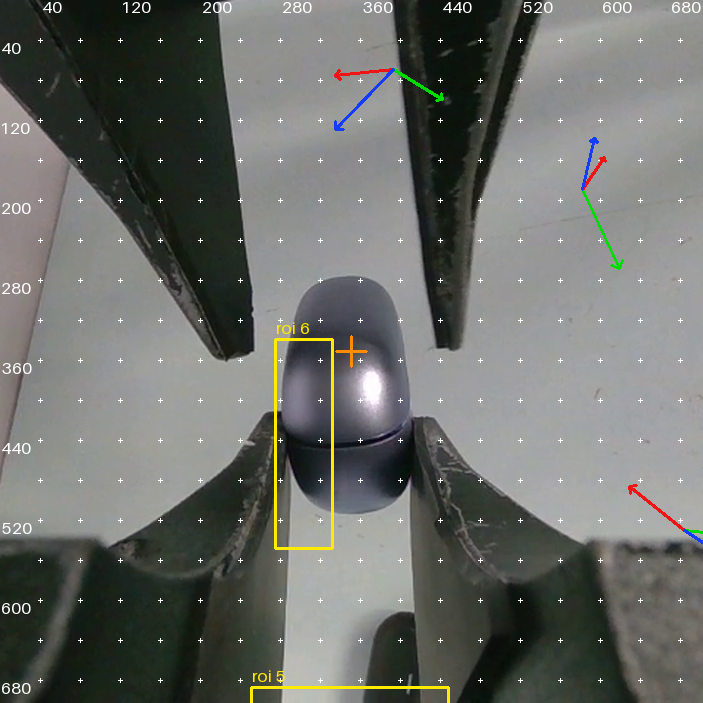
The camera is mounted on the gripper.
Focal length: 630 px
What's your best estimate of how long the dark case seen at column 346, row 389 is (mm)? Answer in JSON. {"result_mm": 54}
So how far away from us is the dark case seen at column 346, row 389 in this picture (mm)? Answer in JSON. {"result_mm": 126}
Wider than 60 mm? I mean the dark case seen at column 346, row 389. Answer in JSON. {"result": false}
